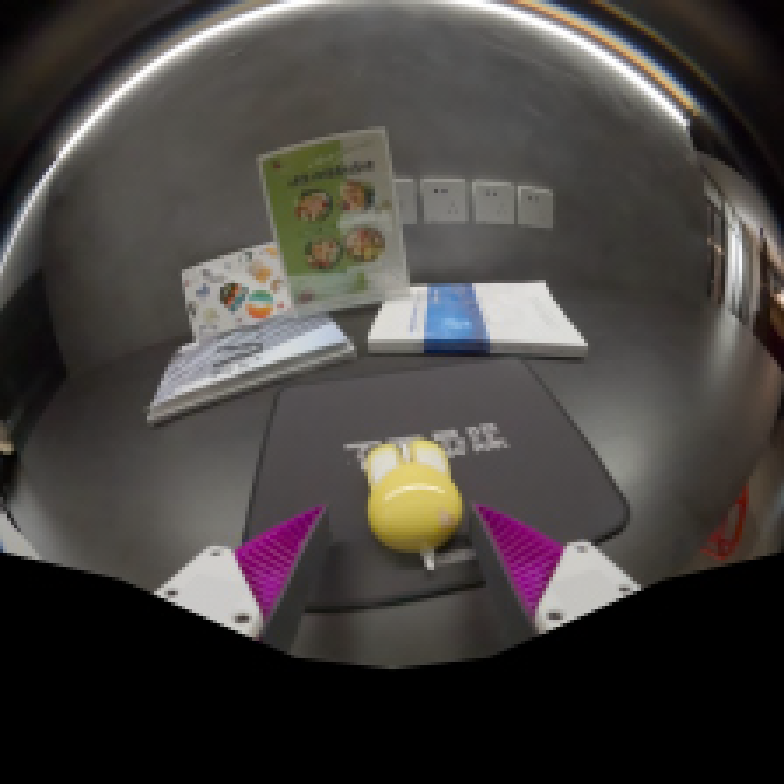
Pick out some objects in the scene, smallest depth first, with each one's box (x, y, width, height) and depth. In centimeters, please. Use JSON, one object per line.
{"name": "yellow toy", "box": [364, 441, 98, 129], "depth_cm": 16.6}
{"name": "black mouse pad", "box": [245, 357, 381, 252], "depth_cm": 24.5}
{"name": "gray book", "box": [147, 315, 210, 109], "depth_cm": 39.1}
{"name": "white paper stack", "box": [368, 284, 220, 73], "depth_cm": 41.5}
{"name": "green menu sign", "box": [259, 130, 151, 185], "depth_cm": 41.7}
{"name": "white wall socket", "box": [396, 178, 20, 46], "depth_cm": 47.6}
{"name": "white wall socket", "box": [420, 178, 49, 46], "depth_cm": 49.3}
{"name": "white wall socket", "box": [472, 182, 42, 42], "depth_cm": 49.6}
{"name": "white wall socket", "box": [518, 186, 35, 42], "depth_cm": 49.9}
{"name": "white patterned card", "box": [182, 242, 108, 98], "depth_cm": 51.1}

